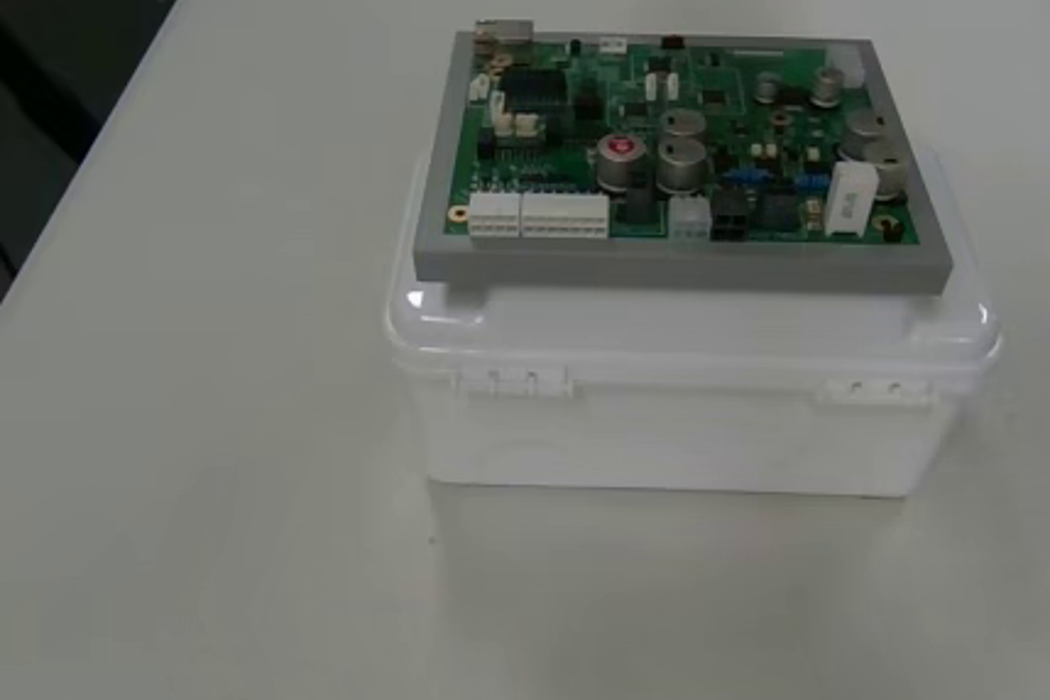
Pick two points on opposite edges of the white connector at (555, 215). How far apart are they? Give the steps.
Physical size ~ 3.1 cm
Edges: (522, 215), (608, 215)
Size in pixels = 608 - 522 = 86 px
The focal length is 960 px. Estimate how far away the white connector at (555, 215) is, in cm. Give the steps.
Depth = focal length * physical size / size in pixels = 960 * 3.1 / 86 = 34.6 cm
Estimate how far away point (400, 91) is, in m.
0.679
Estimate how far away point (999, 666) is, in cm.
40.2
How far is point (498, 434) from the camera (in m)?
0.413
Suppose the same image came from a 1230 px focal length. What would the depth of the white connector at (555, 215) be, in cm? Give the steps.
Depth = focal length * physical size / size in pixels = 1230 * 3.1 / 86 = 44.3 cm
